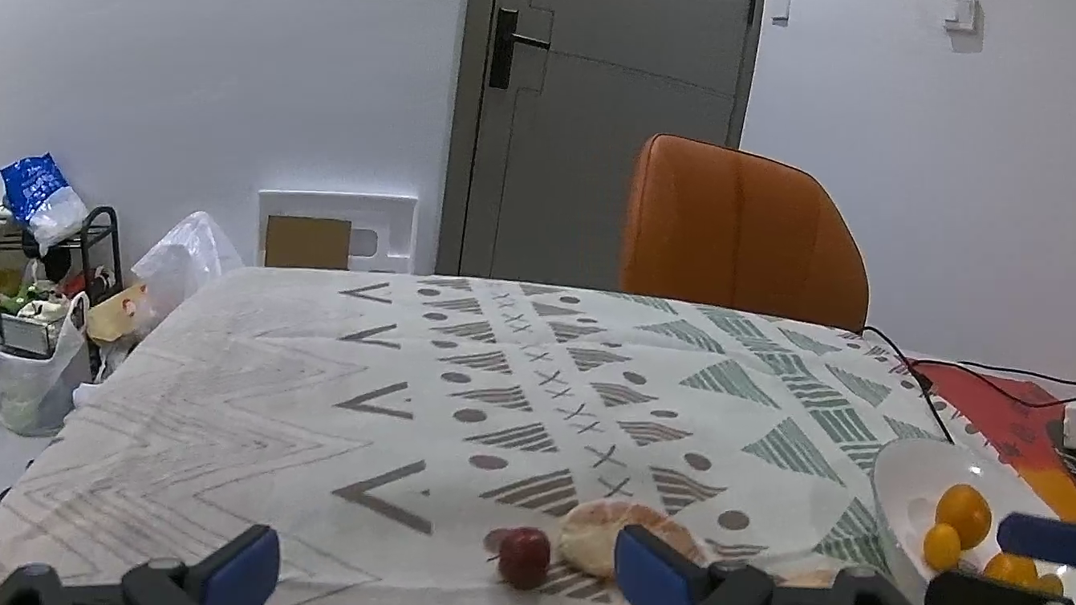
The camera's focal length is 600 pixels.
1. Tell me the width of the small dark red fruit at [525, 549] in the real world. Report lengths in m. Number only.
0.020
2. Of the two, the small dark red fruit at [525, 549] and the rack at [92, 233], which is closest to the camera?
small dark red fruit
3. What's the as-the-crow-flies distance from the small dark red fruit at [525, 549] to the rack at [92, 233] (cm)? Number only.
173.1
